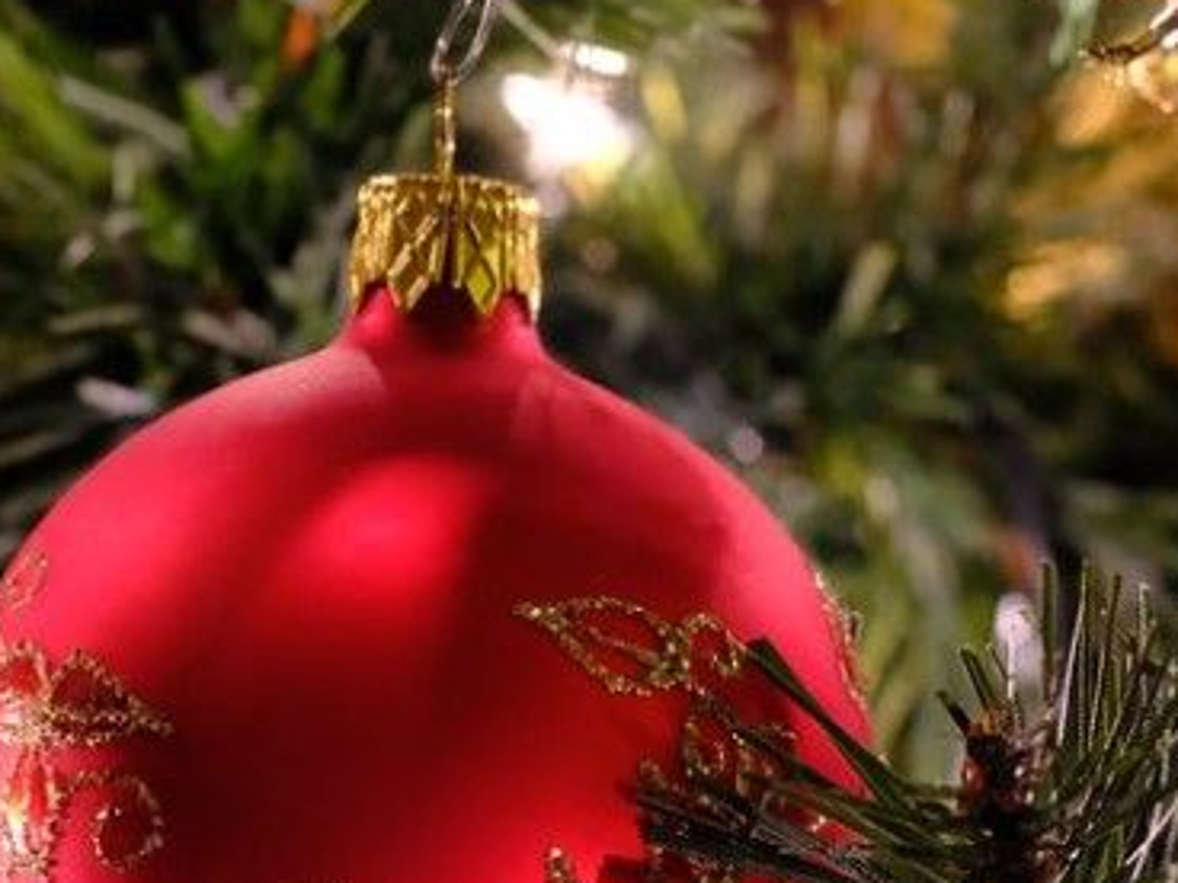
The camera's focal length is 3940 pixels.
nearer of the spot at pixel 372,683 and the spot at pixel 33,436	the spot at pixel 372,683
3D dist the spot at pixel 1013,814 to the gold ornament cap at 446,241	62 millimeters
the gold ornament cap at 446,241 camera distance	294 millimeters
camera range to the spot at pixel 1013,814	270 millimeters
